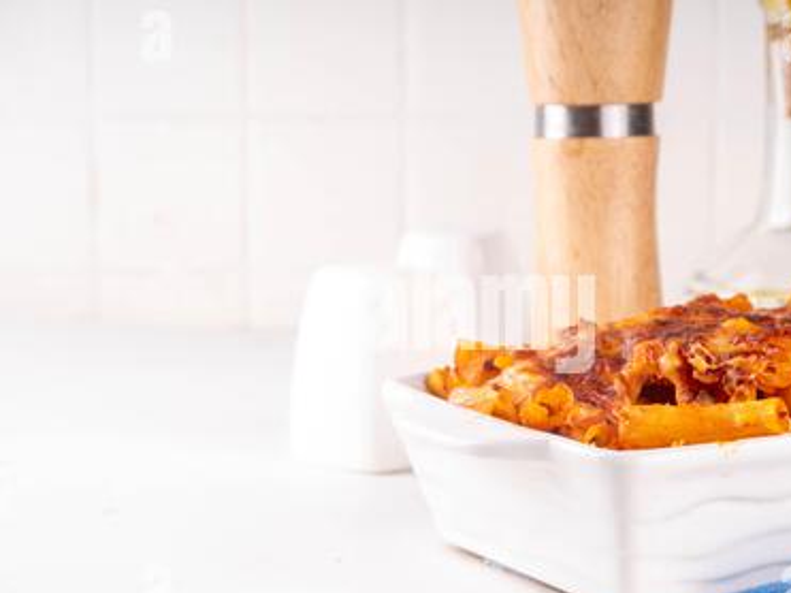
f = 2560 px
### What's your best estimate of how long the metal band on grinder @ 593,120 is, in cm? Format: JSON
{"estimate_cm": 5.0}

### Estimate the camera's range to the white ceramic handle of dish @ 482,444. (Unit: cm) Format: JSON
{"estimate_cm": 88.5}

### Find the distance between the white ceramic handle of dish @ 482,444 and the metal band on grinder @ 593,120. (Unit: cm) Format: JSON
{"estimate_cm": 27.0}

